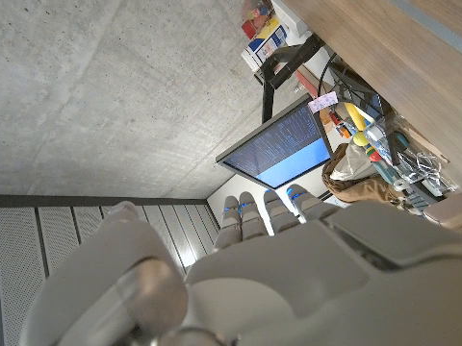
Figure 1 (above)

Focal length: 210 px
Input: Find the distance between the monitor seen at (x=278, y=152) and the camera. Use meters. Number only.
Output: 0.911
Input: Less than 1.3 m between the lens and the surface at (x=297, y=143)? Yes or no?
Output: Yes.
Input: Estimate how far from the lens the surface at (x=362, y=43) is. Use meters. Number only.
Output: 0.458
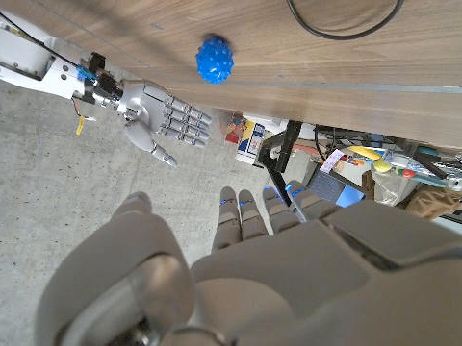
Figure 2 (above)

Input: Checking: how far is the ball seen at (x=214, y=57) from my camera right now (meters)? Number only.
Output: 0.331
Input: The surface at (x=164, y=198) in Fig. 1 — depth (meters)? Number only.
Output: 2.181
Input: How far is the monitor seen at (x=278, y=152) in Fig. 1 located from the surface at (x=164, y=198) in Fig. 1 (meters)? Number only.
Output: 1.593
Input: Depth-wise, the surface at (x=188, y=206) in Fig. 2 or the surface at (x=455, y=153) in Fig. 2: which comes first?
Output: surface at (x=455, y=153) in Fig. 2
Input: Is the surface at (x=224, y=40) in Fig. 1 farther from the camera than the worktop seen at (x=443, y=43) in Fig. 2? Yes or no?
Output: Yes.
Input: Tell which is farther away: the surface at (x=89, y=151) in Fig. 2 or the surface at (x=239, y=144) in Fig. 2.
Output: surface at (x=239, y=144) in Fig. 2
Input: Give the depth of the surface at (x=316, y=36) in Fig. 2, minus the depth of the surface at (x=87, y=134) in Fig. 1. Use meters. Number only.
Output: -0.879
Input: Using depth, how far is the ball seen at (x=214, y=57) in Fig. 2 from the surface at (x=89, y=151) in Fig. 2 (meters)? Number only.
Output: 0.690
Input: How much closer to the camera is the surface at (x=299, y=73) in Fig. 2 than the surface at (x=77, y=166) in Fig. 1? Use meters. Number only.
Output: 0.883
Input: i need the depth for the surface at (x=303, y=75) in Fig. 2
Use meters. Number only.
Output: 0.382
